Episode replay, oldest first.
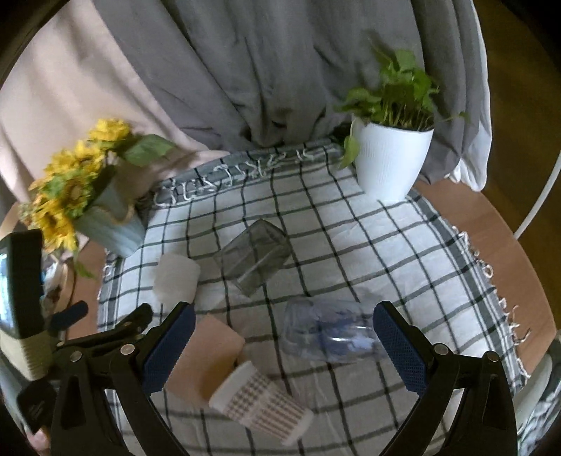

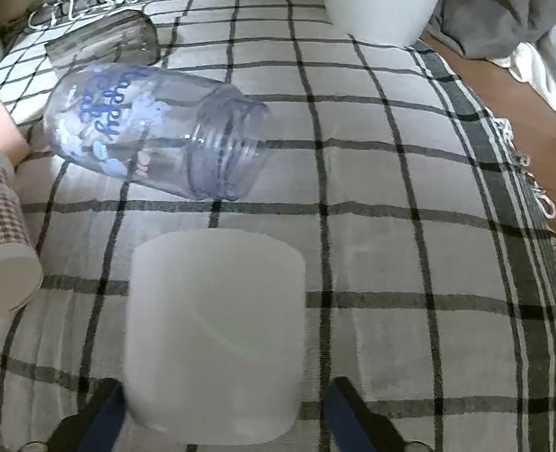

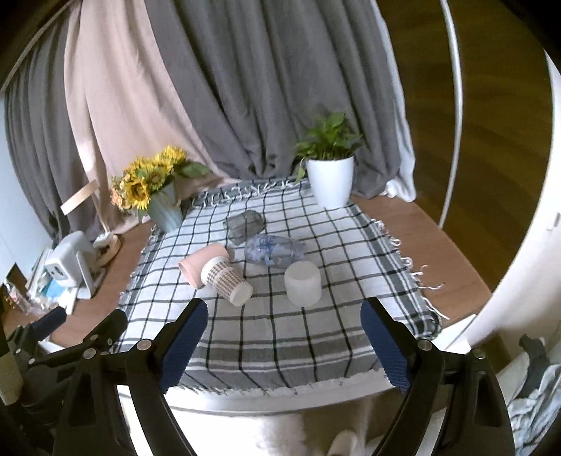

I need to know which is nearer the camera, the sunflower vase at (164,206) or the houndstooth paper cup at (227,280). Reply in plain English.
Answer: That would be the houndstooth paper cup.
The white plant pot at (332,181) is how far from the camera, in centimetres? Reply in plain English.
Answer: Around 56.2 cm.
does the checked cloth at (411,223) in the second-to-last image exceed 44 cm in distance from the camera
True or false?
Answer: False
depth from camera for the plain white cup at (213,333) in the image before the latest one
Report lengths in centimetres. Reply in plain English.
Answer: The camera is 8.9 cm from the plain white cup at (213,333) in the image before the latest one.
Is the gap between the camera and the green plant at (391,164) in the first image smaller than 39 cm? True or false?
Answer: True
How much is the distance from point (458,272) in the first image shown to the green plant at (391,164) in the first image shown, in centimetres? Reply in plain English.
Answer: roughly 20.1 cm
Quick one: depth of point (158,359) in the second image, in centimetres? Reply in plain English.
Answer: Its depth is about 8.8 cm.
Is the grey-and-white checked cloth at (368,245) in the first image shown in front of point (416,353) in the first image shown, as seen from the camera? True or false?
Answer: False
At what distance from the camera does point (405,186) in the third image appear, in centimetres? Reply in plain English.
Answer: Estimated at 60.5 cm.
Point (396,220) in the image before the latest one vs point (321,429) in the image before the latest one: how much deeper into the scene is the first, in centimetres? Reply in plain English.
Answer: by 6.0 cm
